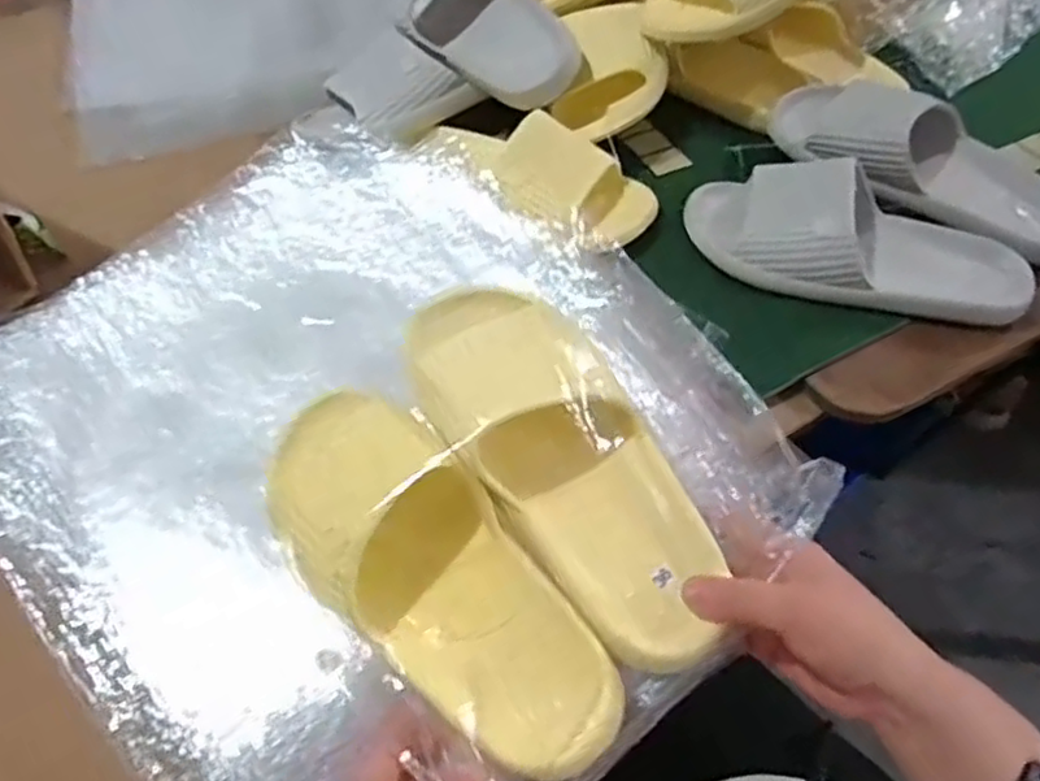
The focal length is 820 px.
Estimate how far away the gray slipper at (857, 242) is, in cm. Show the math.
Edge pixels: (683, 213), (1033, 271)
Actual size across the view ≈ 27.6 cm
Apparent size = √((1033 − 683)² + (271 − 213)²) = 355 px
Distance from the camera = focal length × actual size / apparent size = 820 × 27.6 / 355 = 63.8 cm
